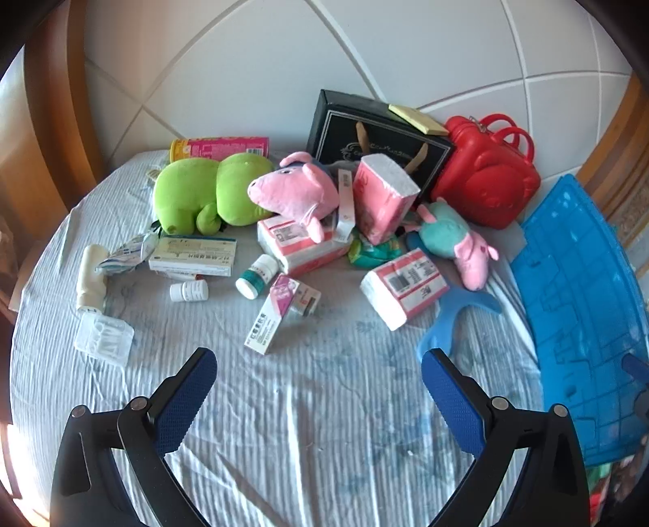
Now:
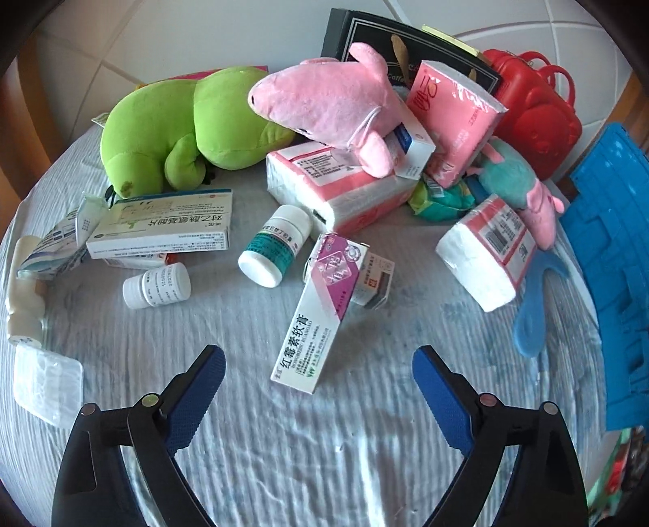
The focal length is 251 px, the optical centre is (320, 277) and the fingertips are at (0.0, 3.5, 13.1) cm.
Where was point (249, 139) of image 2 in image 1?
[248, 211]
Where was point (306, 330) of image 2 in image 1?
[264, 320]
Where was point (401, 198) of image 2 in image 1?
[338, 253]
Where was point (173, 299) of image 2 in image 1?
[198, 299]
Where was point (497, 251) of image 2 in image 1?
[396, 290]
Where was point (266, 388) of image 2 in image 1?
[241, 351]
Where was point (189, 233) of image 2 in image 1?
[211, 265]
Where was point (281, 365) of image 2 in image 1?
[250, 337]
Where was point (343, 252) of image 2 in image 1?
[287, 284]
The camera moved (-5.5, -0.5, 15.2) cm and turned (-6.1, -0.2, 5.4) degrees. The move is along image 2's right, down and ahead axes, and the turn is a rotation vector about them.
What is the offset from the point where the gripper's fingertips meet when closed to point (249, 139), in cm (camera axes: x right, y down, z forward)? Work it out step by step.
Same point in image 1: (248, 211)
Lens distortion: too large to triangulate
Depth ≈ 18.1 cm
Right of the camera ≈ -5.9 cm
Down from the camera ≈ -11.5 cm
Offset = (right, down, depth) - fingertips = (-5.9, -11.5, 18.1) - (0.0, 3.5, 13.1) = (-5.9, -15.0, 5.0) cm
Between the fingers? no
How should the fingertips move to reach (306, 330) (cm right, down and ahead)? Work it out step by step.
Same point in image 1: (264, 320)
Lens distortion: too large to triangulate
Depth ≈ 14.8 cm
Right of the camera = (x - centre x) * depth / focal length = (306 - 320) * 14.8 / 251 = -0.8 cm
Down from the camera = (y - centre y) * depth / focal length = (330 - 277) * 14.8 / 251 = 3.1 cm
Offset = (right, down, depth) - fingertips = (-0.8, 3.1, 14.8) - (0.0, 3.5, 13.1) = (-0.8, -0.4, 1.7) cm
Between the fingers? no
